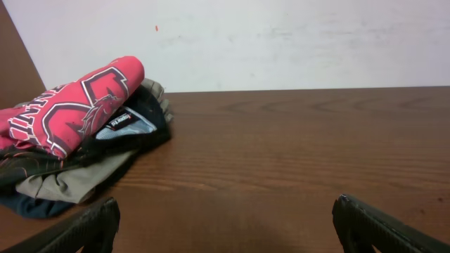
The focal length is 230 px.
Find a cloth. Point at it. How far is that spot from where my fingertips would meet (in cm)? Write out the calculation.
Where the fingertips would meet: at (224, 207), depth ≈ 9.5 cm
Cloth: at (65, 115), depth ≈ 28.4 cm
Ahead = object depth - fingertip depth = 28.4 - 9.5 = 18.9 cm
Right of the fingertips ≈ -20.3 cm
Down from the fingertips ≈ -4.8 cm
Straight-line distance = sqrt(ahead^2 + right^2 + down^2) = sqrt(18.9^2 + (-20.3)^2 + (-4.8)^2) = 28.1 cm
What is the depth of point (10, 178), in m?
0.275
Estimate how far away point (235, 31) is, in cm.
53.6
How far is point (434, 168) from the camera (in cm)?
33.5
